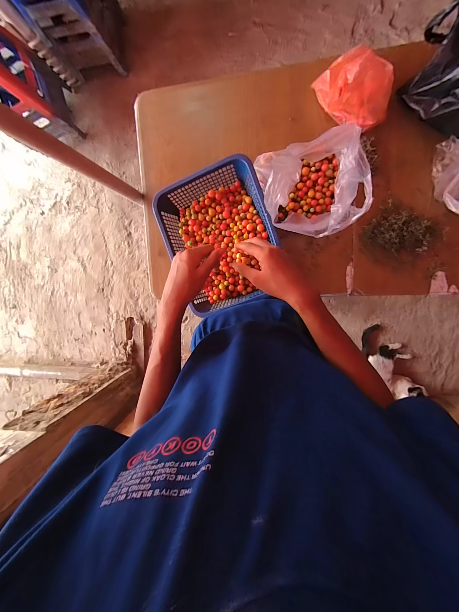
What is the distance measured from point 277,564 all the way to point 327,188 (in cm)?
68.1

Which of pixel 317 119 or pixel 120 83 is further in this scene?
pixel 120 83

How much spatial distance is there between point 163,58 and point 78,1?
465 millimetres

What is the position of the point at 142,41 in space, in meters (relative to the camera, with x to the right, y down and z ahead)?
(-0.538, -1.642, 1.370)

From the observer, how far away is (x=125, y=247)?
1490mm

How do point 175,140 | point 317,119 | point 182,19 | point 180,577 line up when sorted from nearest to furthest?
point 180,577 → point 317,119 → point 175,140 → point 182,19

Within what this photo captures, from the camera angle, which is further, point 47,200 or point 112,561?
point 47,200

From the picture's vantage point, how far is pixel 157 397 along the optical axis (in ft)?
1.16

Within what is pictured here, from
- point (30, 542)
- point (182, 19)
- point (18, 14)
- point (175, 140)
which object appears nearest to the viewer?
point (30, 542)

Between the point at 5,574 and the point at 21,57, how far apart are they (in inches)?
78.13

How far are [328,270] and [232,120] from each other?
497 mm

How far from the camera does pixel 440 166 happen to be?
1.772 ft

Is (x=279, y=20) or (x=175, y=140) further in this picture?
(x=279, y=20)

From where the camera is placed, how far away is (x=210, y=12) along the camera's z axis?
52.50 inches

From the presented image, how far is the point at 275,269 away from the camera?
0.35 metres

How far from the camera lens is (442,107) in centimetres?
47.9

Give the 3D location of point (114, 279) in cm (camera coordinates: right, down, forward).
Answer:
(-79.0, -18.1, 151.9)

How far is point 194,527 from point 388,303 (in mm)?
1519

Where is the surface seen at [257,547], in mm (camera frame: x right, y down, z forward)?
(16, 141, 129)

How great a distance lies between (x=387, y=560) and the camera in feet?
0.42

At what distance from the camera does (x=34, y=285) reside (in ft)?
5.35

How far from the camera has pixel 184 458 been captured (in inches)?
7.28

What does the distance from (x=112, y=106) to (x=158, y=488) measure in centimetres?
202.0
